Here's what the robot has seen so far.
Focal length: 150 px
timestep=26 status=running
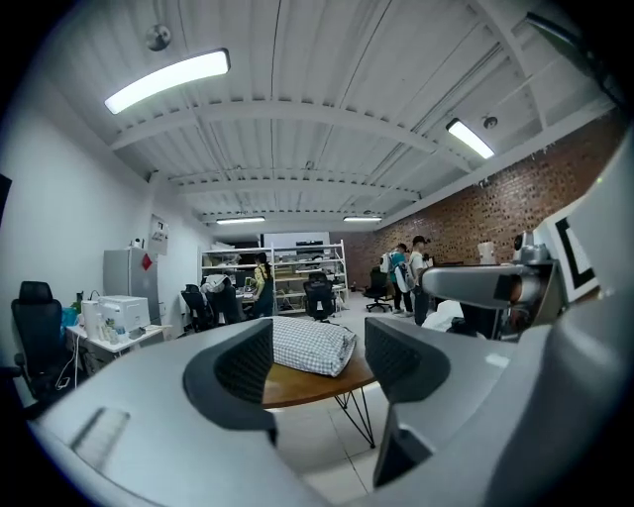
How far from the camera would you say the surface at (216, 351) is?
0.05 m
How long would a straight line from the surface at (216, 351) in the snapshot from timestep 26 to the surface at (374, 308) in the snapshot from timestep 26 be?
3.61 m
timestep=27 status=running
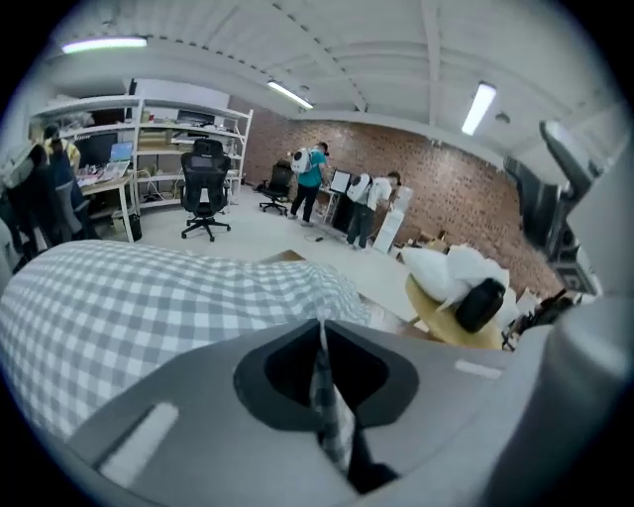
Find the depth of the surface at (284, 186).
2.61 m
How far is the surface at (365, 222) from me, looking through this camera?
2.03 m
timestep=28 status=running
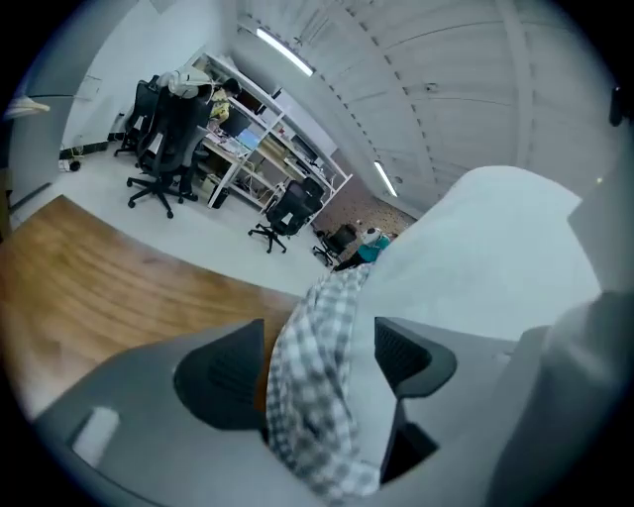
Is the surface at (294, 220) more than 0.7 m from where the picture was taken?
yes
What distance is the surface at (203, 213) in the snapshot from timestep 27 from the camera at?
1.26 m
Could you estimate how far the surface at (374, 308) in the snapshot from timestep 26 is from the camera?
3.17 m
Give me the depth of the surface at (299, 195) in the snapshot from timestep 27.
2.32 m
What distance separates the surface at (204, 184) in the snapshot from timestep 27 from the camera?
1.12 m
